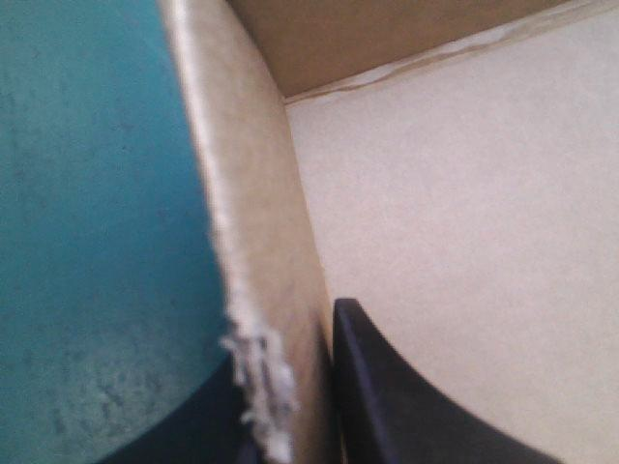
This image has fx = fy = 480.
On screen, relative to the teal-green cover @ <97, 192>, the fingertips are lower.
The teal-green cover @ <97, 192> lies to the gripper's left.
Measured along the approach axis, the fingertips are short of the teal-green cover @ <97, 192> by 7 centimetres.
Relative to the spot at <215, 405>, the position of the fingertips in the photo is higher.
